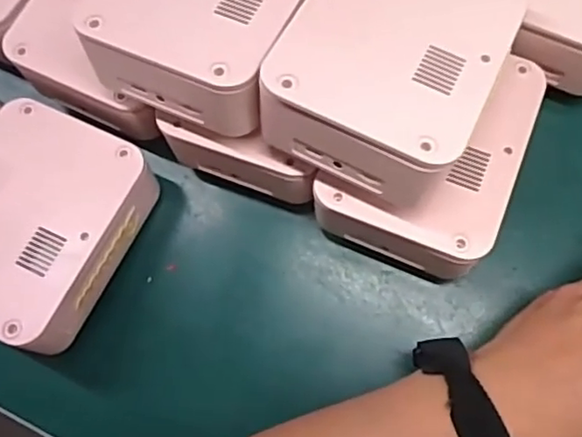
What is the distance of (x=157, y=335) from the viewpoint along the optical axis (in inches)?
15.55

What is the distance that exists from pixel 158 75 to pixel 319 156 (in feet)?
0.288

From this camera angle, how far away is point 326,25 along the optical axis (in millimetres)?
293

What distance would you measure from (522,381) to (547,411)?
0.051 feet

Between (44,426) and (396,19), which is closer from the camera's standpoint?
(396,19)

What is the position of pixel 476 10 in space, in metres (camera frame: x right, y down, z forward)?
(0.092, -0.102, 0.303)

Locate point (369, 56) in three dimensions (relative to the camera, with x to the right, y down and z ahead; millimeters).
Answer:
(37, -75, 285)

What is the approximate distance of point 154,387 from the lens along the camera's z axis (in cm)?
39.6

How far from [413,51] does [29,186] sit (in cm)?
22.6

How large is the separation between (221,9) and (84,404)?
250mm

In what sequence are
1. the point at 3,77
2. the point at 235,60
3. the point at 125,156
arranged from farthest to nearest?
1. the point at 3,77
2. the point at 125,156
3. the point at 235,60

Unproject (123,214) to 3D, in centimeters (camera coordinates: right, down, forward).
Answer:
(-9.6, -0.2, 36.2)

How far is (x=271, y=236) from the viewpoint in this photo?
39.2 centimetres

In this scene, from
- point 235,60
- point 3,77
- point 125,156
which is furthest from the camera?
point 3,77

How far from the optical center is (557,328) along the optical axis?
0.292 m

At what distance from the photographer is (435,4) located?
0.304m

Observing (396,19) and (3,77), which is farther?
(3,77)

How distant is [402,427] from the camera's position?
277 mm

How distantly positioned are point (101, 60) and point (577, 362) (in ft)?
0.888

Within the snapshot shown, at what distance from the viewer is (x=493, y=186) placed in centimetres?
32.5

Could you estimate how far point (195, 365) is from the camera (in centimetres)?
39.8

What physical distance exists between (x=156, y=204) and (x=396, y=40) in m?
0.190
